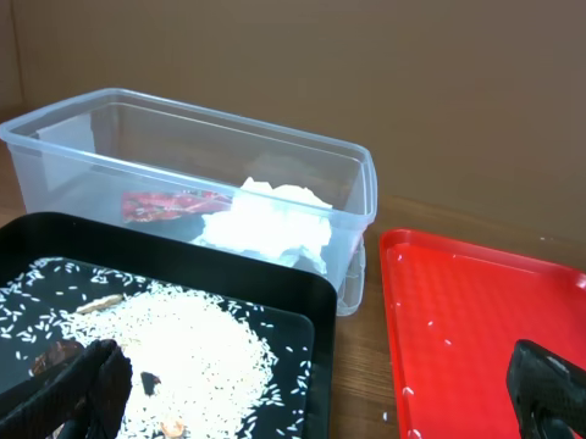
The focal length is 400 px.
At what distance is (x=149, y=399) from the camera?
0.260 m

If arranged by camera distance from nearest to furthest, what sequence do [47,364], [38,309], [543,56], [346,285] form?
[47,364]
[38,309]
[346,285]
[543,56]

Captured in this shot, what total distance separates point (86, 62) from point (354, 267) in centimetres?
51.2

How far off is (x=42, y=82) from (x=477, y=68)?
2.140 feet

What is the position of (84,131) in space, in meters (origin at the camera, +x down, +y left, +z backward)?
(-0.095, 0.221, -0.437)

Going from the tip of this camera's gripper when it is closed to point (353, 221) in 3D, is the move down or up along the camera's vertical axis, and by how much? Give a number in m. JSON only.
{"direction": "up", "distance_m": 0.033}

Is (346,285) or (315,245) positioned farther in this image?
(346,285)

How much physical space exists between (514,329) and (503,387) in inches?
3.43

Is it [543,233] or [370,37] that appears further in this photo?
[543,233]

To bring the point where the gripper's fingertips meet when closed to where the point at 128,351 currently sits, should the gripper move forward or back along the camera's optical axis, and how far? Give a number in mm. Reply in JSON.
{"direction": "forward", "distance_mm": 193}

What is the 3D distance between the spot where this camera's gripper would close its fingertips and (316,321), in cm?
25.4

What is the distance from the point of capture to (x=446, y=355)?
0.338m

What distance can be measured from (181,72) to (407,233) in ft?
1.314

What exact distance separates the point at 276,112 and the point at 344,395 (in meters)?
0.427

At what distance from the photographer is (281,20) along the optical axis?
0.539 m

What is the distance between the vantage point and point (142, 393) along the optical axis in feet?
0.861

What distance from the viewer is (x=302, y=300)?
34.9 cm

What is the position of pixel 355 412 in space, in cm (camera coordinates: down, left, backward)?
(13.9, -4.5, -28.0)

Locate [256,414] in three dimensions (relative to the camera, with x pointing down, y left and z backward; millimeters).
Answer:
(130, 23, -264)

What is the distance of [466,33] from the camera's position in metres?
0.506

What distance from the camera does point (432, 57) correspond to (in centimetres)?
52.6

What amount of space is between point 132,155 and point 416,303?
38.5 centimetres

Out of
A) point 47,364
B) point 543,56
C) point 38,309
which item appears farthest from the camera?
point 543,56

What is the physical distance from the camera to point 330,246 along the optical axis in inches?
13.13

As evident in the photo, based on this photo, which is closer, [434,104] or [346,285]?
[346,285]

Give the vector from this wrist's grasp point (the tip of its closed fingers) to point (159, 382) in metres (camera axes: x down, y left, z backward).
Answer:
(0.076, 0.095, -0.176)

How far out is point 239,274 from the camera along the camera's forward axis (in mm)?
349
